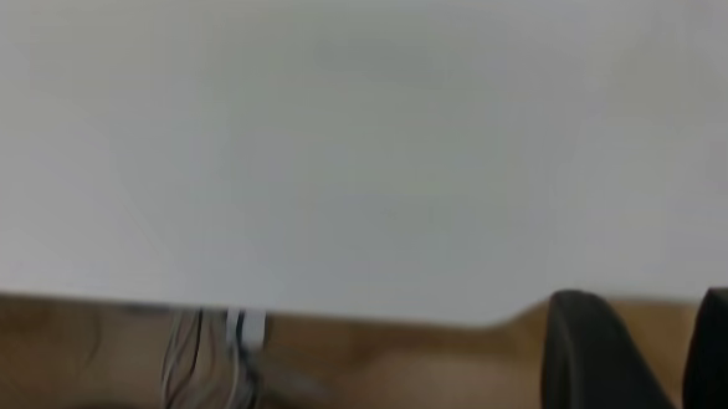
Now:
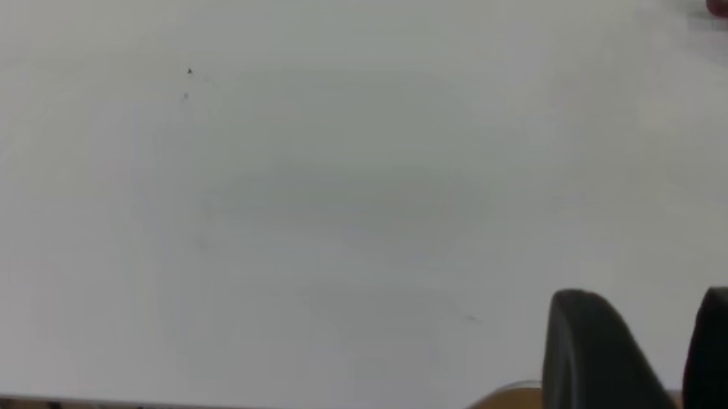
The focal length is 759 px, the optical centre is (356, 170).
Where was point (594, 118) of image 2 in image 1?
[662, 15]
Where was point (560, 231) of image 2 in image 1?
[618, 141]
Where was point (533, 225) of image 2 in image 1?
[589, 134]
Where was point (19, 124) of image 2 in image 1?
[49, 23]
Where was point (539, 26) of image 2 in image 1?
out of view
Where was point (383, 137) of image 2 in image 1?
[430, 37]
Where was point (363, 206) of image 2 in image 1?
[409, 113]
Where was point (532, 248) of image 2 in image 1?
[587, 158]
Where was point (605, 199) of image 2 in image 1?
[669, 105]
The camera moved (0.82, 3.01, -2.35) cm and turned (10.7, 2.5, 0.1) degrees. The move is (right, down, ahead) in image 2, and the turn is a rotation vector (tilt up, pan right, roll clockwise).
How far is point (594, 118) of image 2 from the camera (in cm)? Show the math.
Match in image 1: (662, 15)
Lens distortion: small
Corrected for the turn = (662, 15) rotated by (-10.7, -2.5, -0.1) degrees = (618, 160)
Disparity in y = 160 - 118 = 42 px
Pixels from centre = 160 - 170 = -10 px
Depth = (focal length · move down - pixels from centre · move ahead) / disparity = (759 · 3.01 - (-10) · (-2.35)) / 42 = (2284.59 - 23.5) / 42 = 2261.09 / 42 = 53.8 cm
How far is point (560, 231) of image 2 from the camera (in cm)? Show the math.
Match in image 1: (618, 141)
Lens distortion: small
Corrected for the turn = (618, 141) rotated by (-10.7, -2.5, -0.1) degrees = (584, 283)
Disparity in y = 283 - 231 = 52 px
Pixels from centre = 283 - 170 = 113 px
Depth = (focal length · move down - pixels from centre · move ahead) / disparity = (759 · 3.01 - 113 · (-2.35)) / 52 = (2284.59 - (-265.55)) / 52 = 2550.14 / 52 = 49.0 cm
